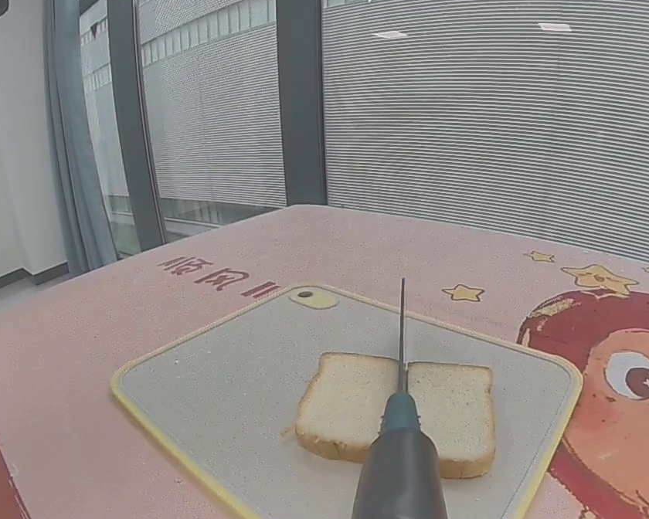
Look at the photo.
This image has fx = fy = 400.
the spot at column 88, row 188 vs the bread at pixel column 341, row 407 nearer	The bread at pixel column 341, row 407
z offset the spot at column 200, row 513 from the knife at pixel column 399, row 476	5.7 centimeters
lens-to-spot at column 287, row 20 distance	145.5 centimeters
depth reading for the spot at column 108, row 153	288.4 centimeters
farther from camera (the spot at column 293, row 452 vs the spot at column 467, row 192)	The spot at column 467, row 192
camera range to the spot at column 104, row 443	19.9 centimeters
